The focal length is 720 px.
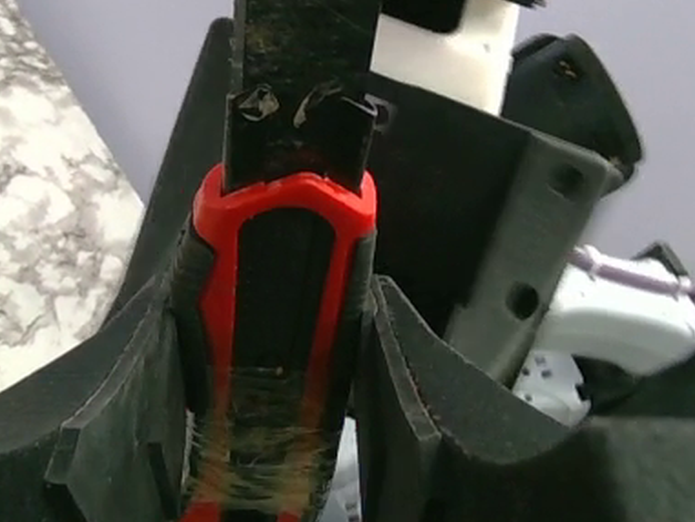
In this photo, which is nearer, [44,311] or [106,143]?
[44,311]

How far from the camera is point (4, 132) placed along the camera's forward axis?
58.7cm

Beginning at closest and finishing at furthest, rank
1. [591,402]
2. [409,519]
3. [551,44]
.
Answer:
[409,519] < [551,44] < [591,402]

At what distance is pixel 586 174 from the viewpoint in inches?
7.04

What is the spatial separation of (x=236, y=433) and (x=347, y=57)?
72 millimetres

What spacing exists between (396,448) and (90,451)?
0.03 m

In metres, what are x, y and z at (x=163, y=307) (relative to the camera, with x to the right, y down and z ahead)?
(-0.031, 0.008, 0.120)

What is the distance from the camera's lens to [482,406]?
83mm

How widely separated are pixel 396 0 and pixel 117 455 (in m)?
0.15

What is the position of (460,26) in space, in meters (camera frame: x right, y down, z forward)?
(0.031, -0.065, 0.196)

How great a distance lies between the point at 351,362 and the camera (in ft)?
0.42

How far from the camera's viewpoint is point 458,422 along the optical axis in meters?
0.08

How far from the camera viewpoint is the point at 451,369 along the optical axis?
95 mm

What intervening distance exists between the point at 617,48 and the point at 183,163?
616 mm

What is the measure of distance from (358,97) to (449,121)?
85 mm

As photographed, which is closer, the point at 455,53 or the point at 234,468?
the point at 234,468

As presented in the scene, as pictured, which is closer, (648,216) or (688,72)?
(688,72)

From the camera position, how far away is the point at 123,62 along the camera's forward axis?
2.405ft

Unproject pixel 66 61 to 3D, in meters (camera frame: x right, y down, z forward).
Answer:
(-0.301, -0.214, 0.735)

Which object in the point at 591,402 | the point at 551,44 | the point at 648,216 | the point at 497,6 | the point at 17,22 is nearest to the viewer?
the point at 497,6

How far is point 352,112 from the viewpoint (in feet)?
0.35

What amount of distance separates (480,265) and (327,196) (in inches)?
3.08

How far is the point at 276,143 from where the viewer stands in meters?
0.11
